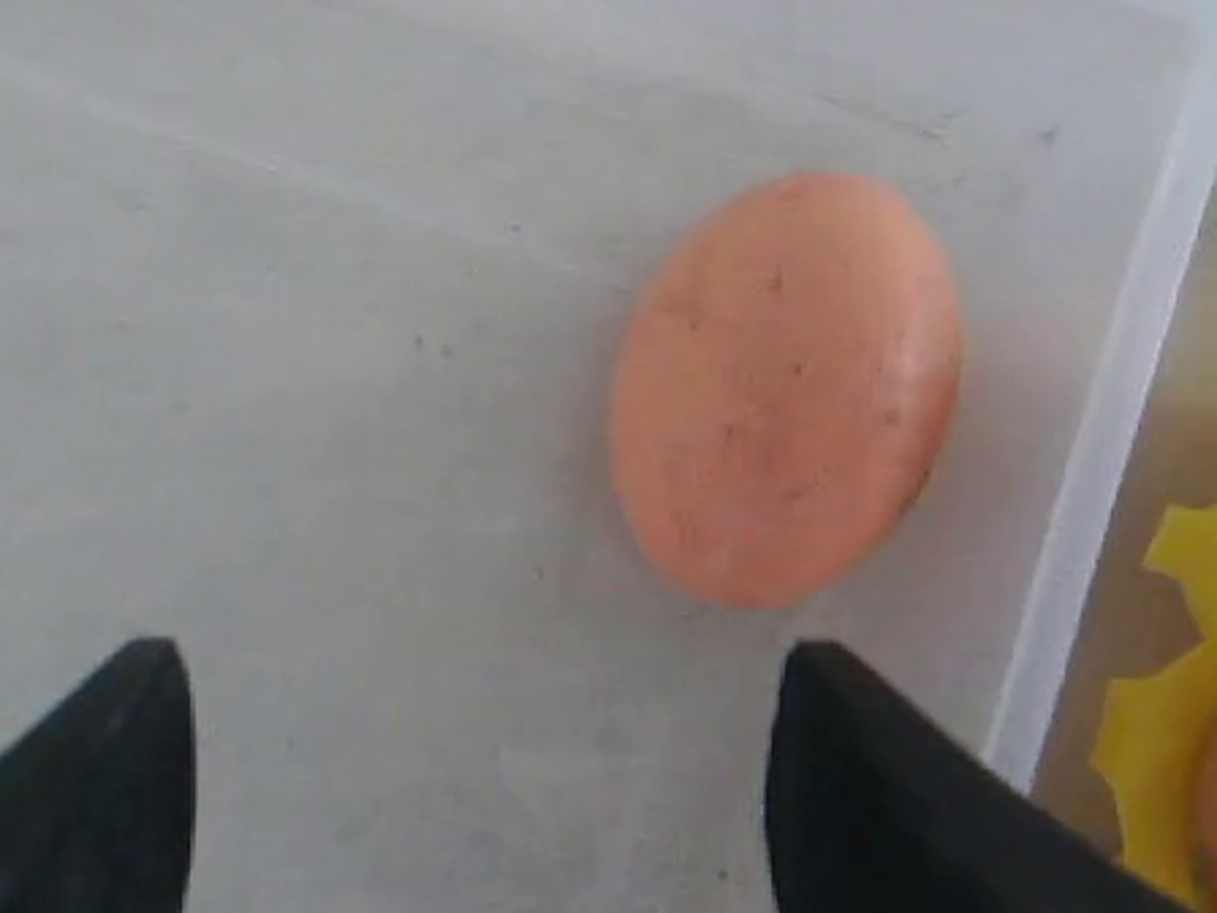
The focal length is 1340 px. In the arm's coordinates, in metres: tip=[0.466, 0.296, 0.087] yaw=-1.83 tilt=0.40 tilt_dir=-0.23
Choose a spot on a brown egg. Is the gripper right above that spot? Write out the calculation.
Brown egg: at (786, 368)
Going straight down, the gripper lands at: (486, 614)
Error right in the picture ≈ 0.036 m
Error up in the picture ≈ 0.036 m
Picture right, in the arm's axes = (cos(yaw), sin(yaw)) = (cos(-1.83), sin(-1.83)) = (-0.256, -0.967)
Picture up, in the arm's axes = (-sin(yaw), cos(yaw)) = (0.967, -0.256)
Move = error right × picture right + error up × picture up = 0.036 × (-0.256, -0.967) + 0.036 × (0.967, -0.256) = (0.026, -0.044) m
Target = tip + move = (0.466, 0.296) + (0.026, -0.044) = (0.492, 0.252) m
Distance to move = √(0.026² + (-0.044)²) = 0.051 m
Lined up (within 0.02 m)? 0.051 ≥ 0.02, so no
